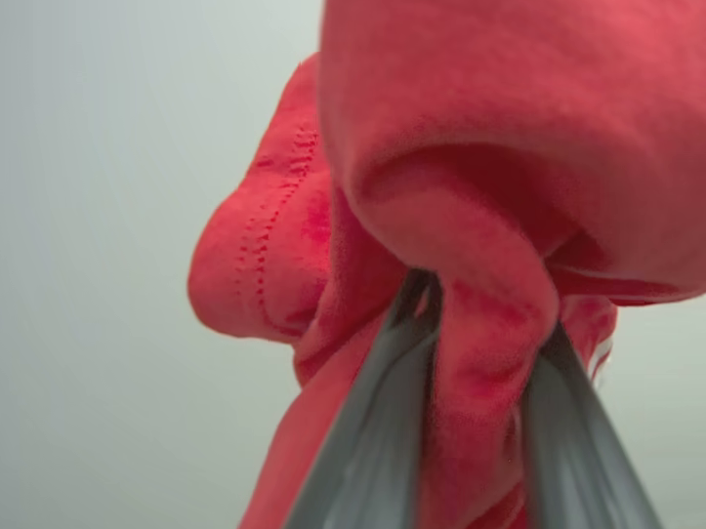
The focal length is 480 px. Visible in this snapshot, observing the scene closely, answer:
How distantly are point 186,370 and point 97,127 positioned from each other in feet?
1.189

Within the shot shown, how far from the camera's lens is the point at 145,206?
2.404 ft

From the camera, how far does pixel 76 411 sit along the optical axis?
2.512 feet

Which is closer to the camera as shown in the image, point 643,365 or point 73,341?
point 73,341

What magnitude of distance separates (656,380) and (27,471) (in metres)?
1.079

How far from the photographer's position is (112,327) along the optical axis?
755 mm

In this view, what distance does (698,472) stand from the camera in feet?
3.104

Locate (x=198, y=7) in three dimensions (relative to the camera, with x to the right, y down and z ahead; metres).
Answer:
(-0.215, -0.362, 0.698)

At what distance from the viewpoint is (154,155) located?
0.723 metres

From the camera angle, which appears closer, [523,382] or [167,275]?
[523,382]

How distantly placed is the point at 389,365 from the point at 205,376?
755mm

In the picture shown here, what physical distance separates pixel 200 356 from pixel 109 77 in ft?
1.346

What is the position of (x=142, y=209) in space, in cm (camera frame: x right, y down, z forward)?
(-28.8, -7.9, 73.3)

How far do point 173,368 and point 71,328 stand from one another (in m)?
0.142

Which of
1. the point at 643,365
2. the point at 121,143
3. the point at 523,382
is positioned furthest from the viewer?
the point at 643,365

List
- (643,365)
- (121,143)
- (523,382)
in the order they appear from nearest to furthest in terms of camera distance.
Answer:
(523,382) → (121,143) → (643,365)

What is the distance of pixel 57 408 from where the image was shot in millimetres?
762

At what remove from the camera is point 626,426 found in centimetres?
90.4

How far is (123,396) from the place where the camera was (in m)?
0.773

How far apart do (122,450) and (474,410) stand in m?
0.827

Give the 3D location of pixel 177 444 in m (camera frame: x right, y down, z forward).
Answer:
(-0.256, 0.268, 0.794)

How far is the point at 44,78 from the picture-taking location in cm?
68.4

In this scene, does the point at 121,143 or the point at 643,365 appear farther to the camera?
the point at 643,365
